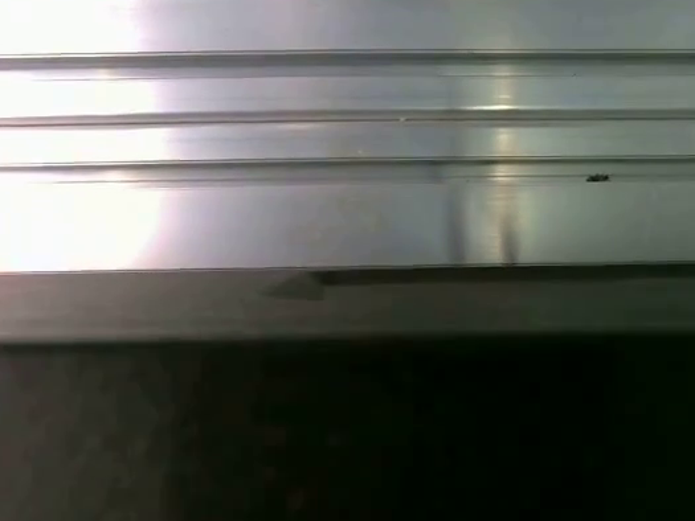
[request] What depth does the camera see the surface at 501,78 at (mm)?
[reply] 204 millimeters
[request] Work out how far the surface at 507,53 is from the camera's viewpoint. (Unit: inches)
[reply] 7.9 inches
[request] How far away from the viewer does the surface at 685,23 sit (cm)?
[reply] 20.4 centimeters
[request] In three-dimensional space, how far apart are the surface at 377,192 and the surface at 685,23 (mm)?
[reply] 133 millimeters
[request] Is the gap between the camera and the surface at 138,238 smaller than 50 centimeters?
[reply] yes
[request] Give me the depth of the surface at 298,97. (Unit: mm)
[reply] 199 millimeters
